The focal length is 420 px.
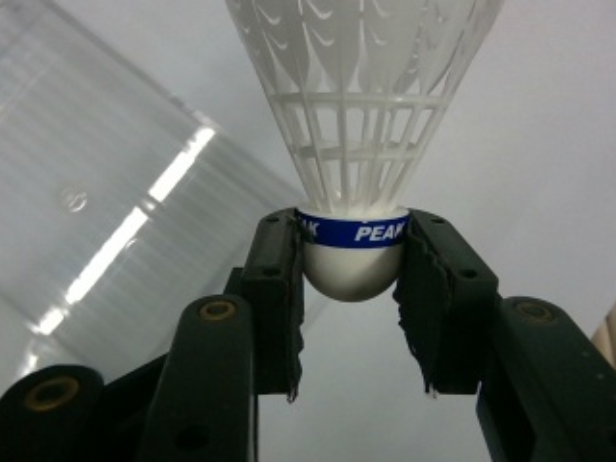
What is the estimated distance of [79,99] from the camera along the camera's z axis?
0.267 m

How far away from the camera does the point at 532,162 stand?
276 millimetres

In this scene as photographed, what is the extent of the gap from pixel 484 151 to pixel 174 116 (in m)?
0.204

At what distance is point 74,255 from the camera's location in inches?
10.18

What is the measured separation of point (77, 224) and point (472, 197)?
0.252 meters

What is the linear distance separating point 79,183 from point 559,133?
315 millimetres

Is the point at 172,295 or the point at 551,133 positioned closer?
the point at 172,295

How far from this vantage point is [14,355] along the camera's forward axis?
25.3cm

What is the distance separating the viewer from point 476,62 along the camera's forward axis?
0.922 feet

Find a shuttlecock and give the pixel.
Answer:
[357,145]

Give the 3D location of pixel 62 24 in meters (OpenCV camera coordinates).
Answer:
(-0.160, -0.135, 0.272)

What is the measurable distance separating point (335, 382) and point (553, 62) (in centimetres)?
26.0

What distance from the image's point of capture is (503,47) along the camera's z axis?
0.283 meters

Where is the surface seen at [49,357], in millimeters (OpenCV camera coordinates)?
(-157, 76, 253)

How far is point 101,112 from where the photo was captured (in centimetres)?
26.7

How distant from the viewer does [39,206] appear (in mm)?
261

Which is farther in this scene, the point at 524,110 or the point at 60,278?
the point at 524,110

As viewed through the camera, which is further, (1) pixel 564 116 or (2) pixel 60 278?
(1) pixel 564 116
